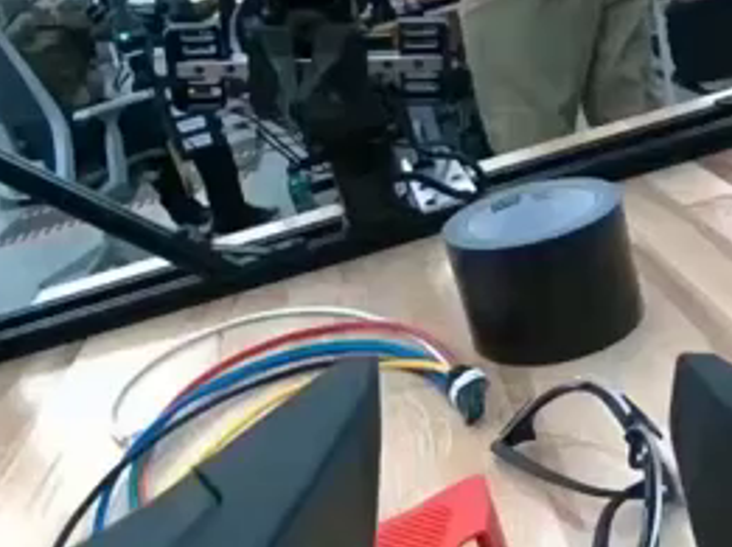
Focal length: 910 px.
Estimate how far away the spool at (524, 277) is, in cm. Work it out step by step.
Physical span ≈ 9.8 cm
Opposite edges: (461, 294), (630, 251)
Span in the image = √((630 - 461)² + (294 - 251)²) = 174 px
Distance from the camera = focal length · physical span / span in the image = 910 · 9.8 / 174 = 51.3 cm
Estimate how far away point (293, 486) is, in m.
0.070
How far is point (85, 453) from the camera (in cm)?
55.7
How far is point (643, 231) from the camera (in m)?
0.654
